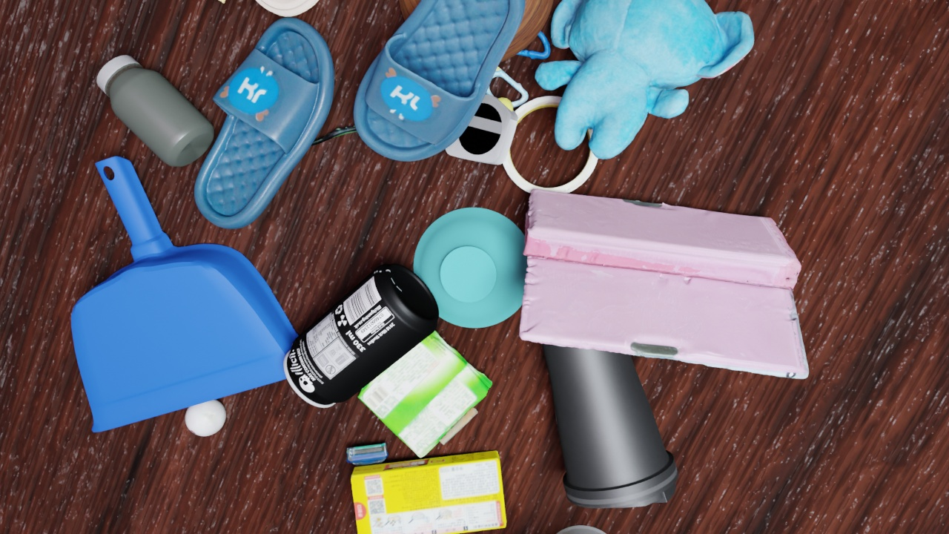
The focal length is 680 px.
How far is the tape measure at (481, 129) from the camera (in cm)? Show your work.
Endpoints: (507, 98), (462, 159)
Actual span ≈ 7.1 cm
Apparent span = √((507 - 462)² + (159 - 98)²) = 76 px
Distance = focal length × actual span / apparent span = 680 × 7.1 / 76 = 63.5 cm
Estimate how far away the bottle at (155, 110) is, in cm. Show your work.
Endpoints: (106, 62), (200, 156)
Actual span ≈ 13.0 cm
Apparent span = √((200 - 106)² + (156 - 62)²) = 133 px
Distance = focal length × actual span / apparent span = 680 × 13.0 / 133 = 66.5 cm
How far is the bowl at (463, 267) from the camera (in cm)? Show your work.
Endpoints: (469, 207), (469, 328)
Actual span ≈ 11.7 cm
Apparent span = 328 - 207 = 121 px
Distance = focal length × actual span / apparent span = 680 × 11.7 / 121 = 65.8 cm
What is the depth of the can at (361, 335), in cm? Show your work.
Endpoints: (294, 392), (424, 283)
Actual span ≈ 16.3 cm
Apparent span = √((424 - 294)² + (392 - 283)²) = 170 px
Distance = focal length × actual span / apparent span = 680 × 16.3 / 170 = 65.2 cm
